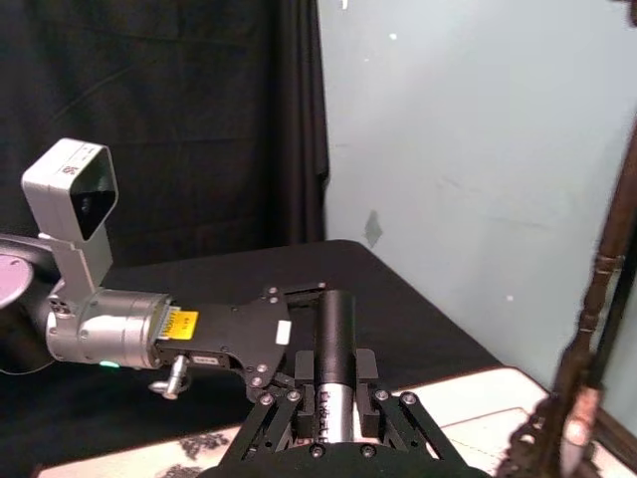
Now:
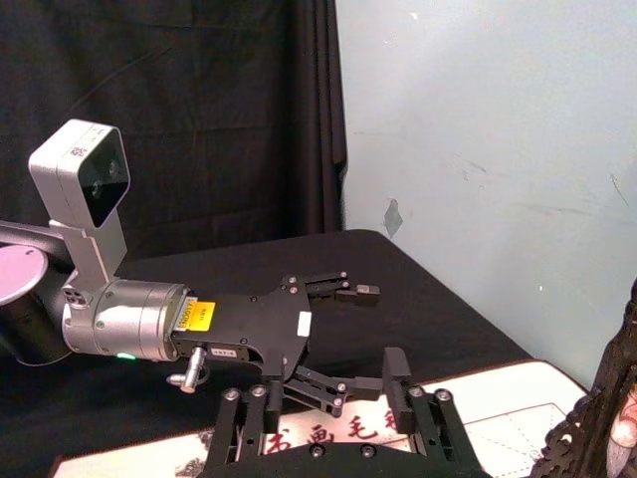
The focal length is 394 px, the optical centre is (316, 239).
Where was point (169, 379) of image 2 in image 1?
[151, 387]
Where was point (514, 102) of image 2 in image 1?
[484, 122]
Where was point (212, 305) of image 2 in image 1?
[195, 314]
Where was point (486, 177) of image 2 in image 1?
[459, 192]
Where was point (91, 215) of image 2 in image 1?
[80, 229]
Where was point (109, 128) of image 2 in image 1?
[99, 148]
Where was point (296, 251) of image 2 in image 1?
[278, 261]
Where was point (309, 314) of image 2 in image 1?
[288, 322]
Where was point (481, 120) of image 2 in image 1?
[455, 138]
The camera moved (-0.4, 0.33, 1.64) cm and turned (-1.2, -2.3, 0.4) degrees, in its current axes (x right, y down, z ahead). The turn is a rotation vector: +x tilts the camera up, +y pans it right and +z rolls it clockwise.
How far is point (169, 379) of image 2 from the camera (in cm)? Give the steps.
Match in image 1: (151, 387)
Lens distortion: small
Corrected for the turn = (151, 387) rotated by (1.2, 2.3, -0.4) degrees = (171, 376)
Disparity in y = 376 - 379 = -3 px, too small to triangulate
Depth by eye ~ 27.2 cm
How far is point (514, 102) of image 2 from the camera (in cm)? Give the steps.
Match in image 1: (484, 122)
Lens distortion: small
Corrected for the turn = (484, 122) rotated by (1.2, 2.3, -0.4) degrees = (503, 109)
Disparity in x = 503 - 514 = -11 px
Pixels from centre = 503 - 316 = 187 px
Depth = (focal length * move right - pixels from centre * move ahead) / disparity = (394 * (-0.4) - 187 * 1.64) / (-11) = (-157.6 - 306.68) / (-11) = -464.28 / (-11) = 42.2 cm
